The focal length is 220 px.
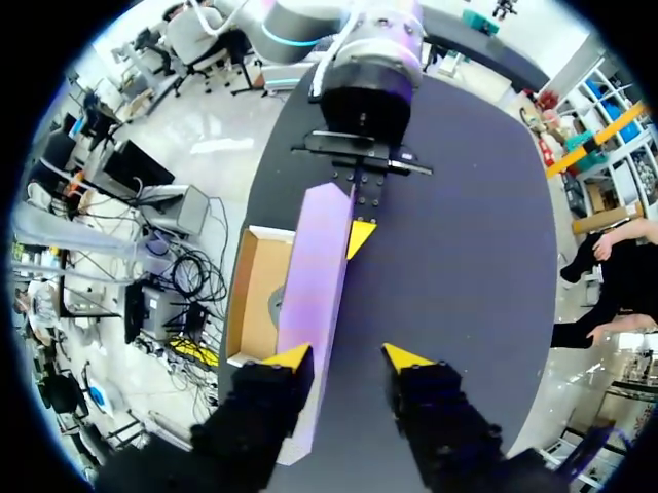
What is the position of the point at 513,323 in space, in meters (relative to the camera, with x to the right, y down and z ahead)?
(0.332, 0.117, 0.312)

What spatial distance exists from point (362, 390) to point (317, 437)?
0.12m

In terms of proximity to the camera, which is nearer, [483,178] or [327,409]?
[327,409]

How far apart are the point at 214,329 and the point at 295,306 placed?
1.05 metres

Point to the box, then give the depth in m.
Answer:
(255, 298), 0.303 m

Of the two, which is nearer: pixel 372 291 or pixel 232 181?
pixel 372 291

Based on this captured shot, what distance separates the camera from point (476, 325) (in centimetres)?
31.0

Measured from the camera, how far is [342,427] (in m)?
0.28

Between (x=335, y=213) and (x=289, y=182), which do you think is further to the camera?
(x=289, y=182)

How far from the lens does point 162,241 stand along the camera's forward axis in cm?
84.9

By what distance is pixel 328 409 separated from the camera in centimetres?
28.5

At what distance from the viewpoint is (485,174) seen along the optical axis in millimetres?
352

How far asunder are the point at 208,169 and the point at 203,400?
1.51 m

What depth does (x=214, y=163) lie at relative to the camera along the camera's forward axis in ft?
3.74

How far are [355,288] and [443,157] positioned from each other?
0.30m

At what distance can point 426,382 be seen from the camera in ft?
0.25

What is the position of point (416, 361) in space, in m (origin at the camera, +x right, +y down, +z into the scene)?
(0.036, 0.048, 0.093)

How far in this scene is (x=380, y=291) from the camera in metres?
0.31
